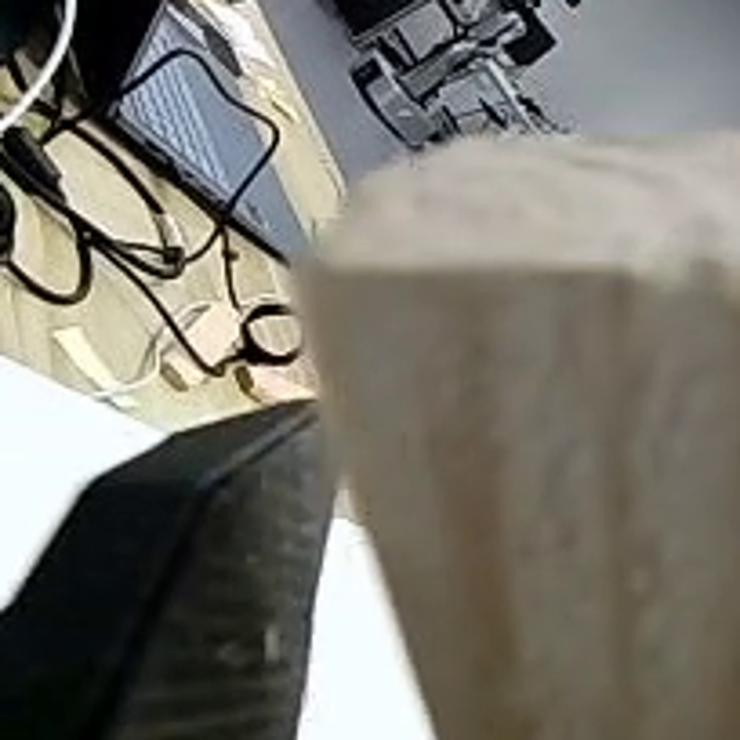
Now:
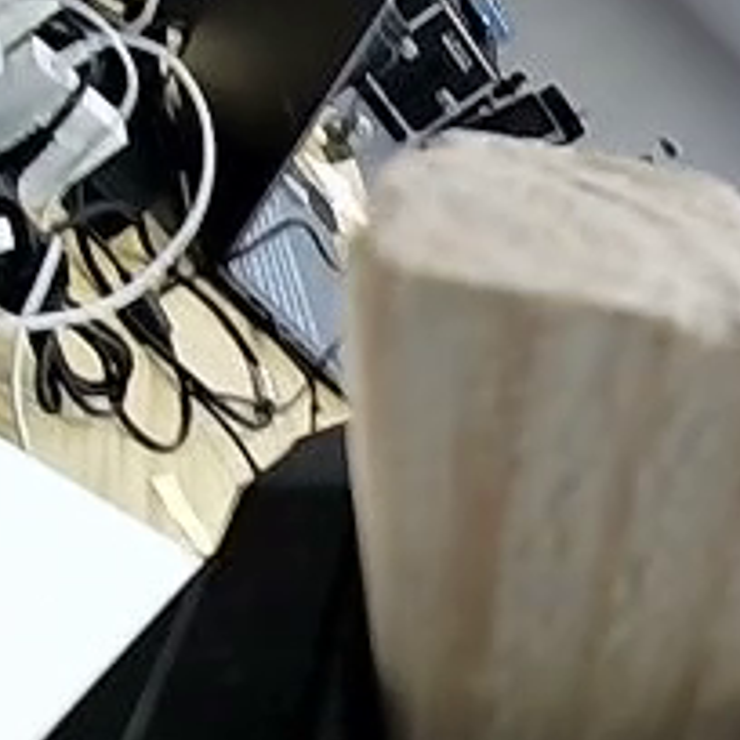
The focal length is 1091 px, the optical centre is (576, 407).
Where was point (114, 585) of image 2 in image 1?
[20, 442]
